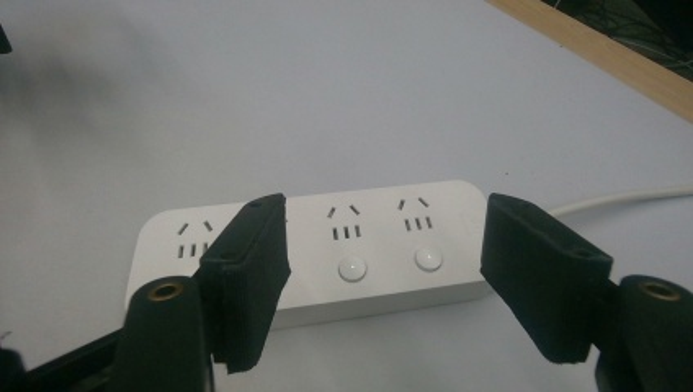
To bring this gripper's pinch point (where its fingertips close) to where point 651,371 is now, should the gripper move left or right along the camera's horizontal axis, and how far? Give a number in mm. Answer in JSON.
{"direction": "right", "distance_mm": 35}

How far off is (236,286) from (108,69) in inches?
13.67

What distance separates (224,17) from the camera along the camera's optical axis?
1.228 ft

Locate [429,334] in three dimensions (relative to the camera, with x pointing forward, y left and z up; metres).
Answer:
(0.200, -0.048, -0.078)

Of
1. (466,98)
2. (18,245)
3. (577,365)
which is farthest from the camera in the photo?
(466,98)

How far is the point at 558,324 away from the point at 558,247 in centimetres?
1.6

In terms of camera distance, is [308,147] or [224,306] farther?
[308,147]

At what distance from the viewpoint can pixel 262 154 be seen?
270 mm

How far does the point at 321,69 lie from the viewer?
32.9cm

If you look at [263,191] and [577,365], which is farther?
[263,191]

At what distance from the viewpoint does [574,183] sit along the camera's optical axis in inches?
10.38

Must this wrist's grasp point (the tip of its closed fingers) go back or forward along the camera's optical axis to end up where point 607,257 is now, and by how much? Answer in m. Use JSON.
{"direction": "back", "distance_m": 0.043}

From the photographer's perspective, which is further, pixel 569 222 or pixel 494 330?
pixel 569 222

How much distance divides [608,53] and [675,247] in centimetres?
22.5

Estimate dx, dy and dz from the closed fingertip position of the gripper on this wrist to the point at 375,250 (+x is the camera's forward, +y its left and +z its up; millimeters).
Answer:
(81, -7, -21)

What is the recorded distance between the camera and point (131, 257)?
0.22 m

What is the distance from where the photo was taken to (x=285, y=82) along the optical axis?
1.043 feet

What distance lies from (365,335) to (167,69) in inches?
11.42

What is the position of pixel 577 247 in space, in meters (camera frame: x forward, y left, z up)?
(0.073, -0.048, -0.011)

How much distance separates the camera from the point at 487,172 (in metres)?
0.27

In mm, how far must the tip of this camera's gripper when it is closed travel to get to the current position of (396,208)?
99

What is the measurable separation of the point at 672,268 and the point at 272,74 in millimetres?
334

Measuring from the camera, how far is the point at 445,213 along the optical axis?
209 millimetres

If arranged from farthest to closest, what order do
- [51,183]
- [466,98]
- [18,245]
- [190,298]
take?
1. [466,98]
2. [51,183]
3. [18,245]
4. [190,298]

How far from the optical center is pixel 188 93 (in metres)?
0.31

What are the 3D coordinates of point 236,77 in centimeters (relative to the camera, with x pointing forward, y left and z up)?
(32.0, 9.8, 10.8)

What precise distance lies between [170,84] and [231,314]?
0.998 feet
